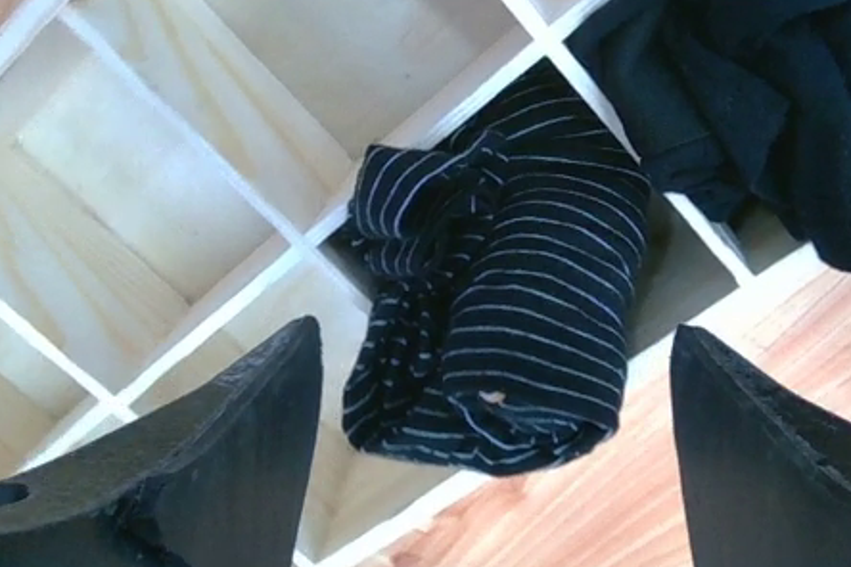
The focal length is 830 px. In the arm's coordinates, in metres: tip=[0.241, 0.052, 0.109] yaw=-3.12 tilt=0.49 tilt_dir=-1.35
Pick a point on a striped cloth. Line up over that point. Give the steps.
Striped cloth: pixel (493, 230)
Going straight down, the gripper lands at: (516, 256)
Offset right in the picture ~ -0.006 m
Offset up in the picture ~ 0.001 m
Picture right, in the arm's axes = (cos(yaw), sin(yaw)) = (cos(-3.12), sin(-3.12)) = (-1.000, -0.022)
Picture up, in the arm's axes = (-sin(yaw), cos(yaw)) = (0.022, -1.000)
Move = offset right * picture right + offset up * picture up = -0.006 * (-1.000, -0.022) + 0.001 * (0.022, -1.000) = (0.006, -0.001) m
New position = tip + move = (0.241, 0.052) + (0.006, -0.001) = (0.247, 0.051) m
Length of the move = sqrt(0.006**2 + (-0.001)**2) = 0.006 m
Lined up before moving (within 0.02 m)? 0.006 < 0.02, so yes
